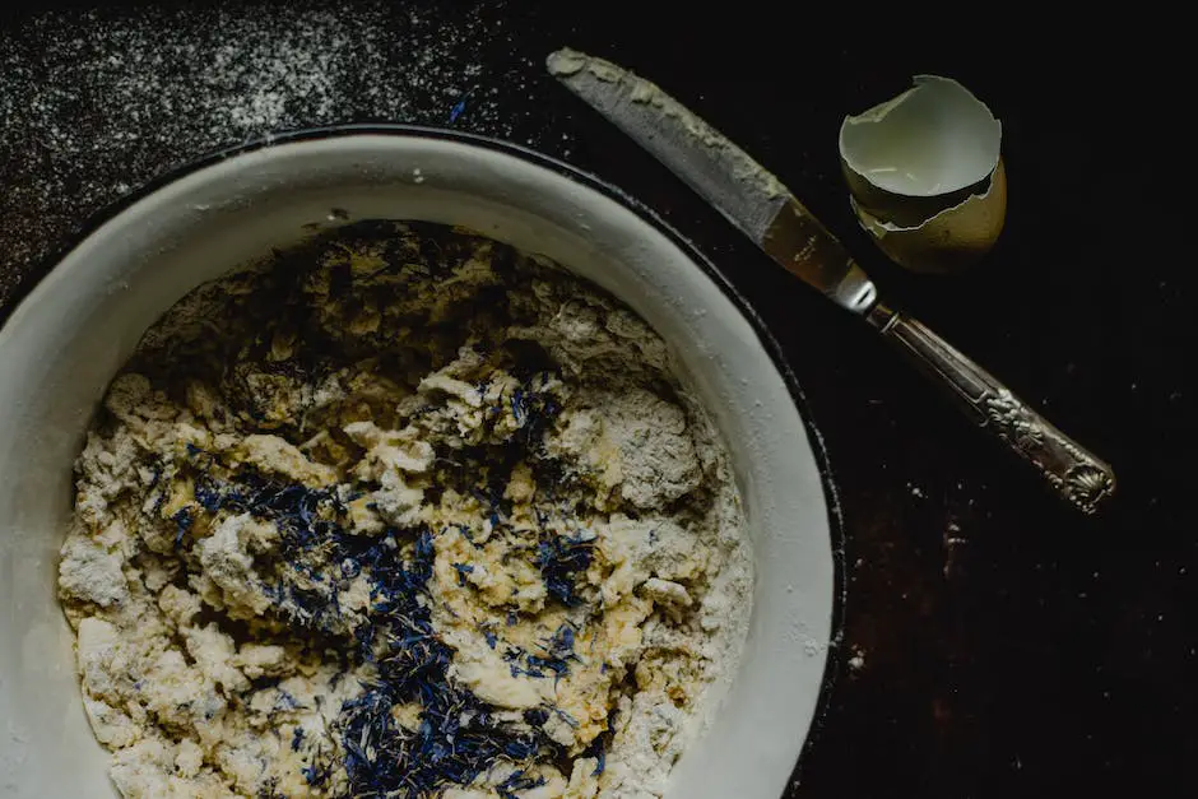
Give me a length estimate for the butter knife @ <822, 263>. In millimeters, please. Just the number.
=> 207
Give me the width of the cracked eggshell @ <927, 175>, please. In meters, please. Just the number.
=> 0.045
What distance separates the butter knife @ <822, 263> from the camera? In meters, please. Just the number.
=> 0.395
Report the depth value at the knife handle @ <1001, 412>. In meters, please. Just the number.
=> 0.400
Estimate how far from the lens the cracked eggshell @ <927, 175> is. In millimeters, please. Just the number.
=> 413
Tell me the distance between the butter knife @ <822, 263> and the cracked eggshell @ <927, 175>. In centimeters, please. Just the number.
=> 4.9
